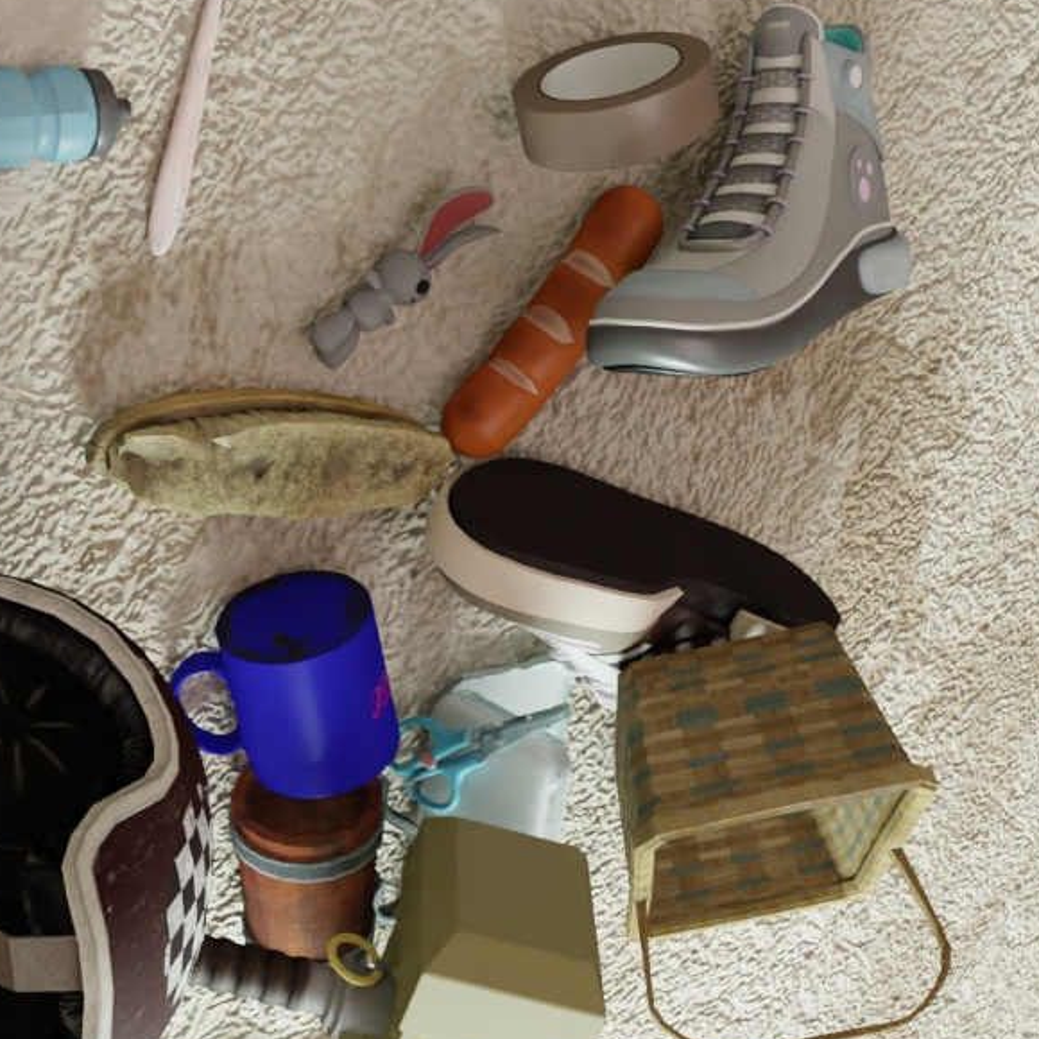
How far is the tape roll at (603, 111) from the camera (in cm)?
78.1
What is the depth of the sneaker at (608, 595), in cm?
90.2
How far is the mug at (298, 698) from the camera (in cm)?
82.8
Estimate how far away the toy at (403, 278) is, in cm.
79.8
